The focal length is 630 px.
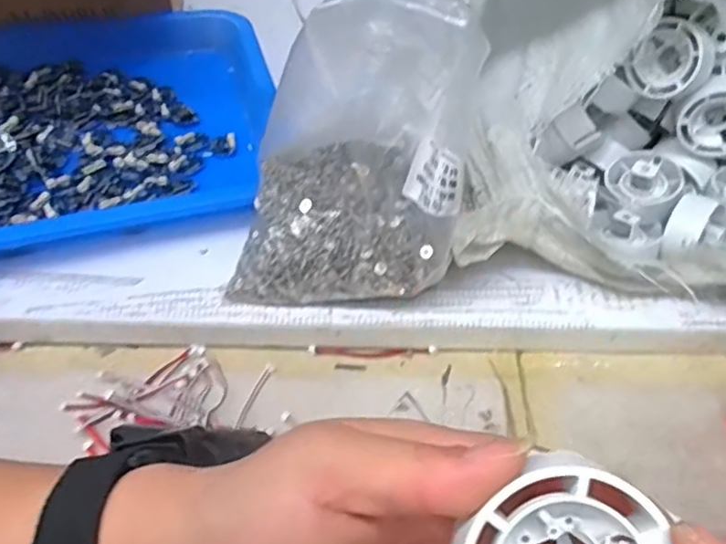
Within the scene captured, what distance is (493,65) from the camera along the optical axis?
484 millimetres

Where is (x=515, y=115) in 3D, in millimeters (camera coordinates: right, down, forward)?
(113, -116, 460)

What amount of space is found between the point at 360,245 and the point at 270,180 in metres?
0.086

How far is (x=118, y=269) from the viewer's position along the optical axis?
477 millimetres

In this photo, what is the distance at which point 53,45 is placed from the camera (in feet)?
2.186

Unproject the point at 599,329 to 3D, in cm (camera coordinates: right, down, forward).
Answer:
(16.2, 3.9, 42.7)

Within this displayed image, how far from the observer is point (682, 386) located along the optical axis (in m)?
0.418

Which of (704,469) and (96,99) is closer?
(704,469)

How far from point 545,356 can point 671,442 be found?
9.4 cm

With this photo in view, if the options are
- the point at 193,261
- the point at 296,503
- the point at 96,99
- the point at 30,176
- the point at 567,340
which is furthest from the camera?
the point at 96,99

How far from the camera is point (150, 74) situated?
0.677m

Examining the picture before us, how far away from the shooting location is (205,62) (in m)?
0.692

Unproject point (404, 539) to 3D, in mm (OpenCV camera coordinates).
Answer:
(12, 79, 189)

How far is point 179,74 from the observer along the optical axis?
686 millimetres

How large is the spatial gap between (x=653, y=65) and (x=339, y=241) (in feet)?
0.867

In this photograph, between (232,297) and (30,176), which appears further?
(30,176)

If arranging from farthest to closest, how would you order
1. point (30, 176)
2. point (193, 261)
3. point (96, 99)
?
point (96, 99), point (30, 176), point (193, 261)

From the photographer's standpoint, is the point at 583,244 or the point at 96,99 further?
the point at 96,99

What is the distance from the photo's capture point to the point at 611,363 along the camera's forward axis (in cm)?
43.3

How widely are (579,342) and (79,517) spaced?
13.22 inches

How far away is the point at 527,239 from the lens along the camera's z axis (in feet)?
1.424

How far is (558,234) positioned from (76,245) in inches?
14.11

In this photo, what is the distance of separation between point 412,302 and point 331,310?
58mm
